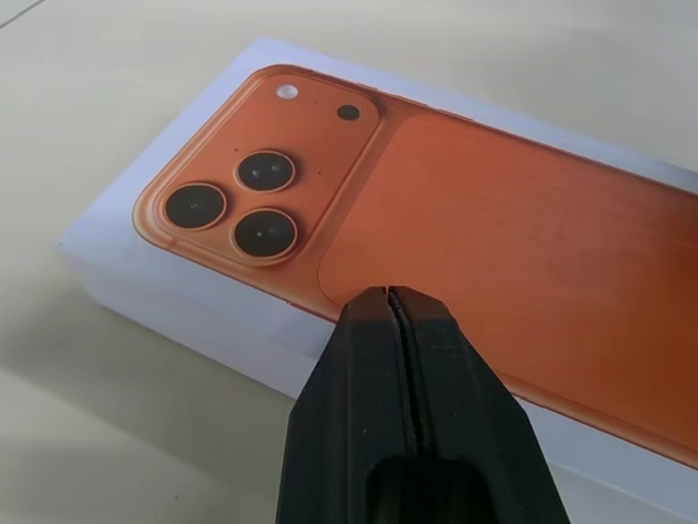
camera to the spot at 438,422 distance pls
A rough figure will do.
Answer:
6 cm or so.
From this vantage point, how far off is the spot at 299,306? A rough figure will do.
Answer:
Roughly 11 cm.
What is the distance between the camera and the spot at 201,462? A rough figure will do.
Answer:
Looks like 12 cm.
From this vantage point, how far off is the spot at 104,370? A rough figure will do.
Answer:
Depth: 13 cm.
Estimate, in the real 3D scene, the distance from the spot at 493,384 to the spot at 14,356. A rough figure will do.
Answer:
They're about 13 cm apart.
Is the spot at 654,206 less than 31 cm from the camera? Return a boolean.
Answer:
true
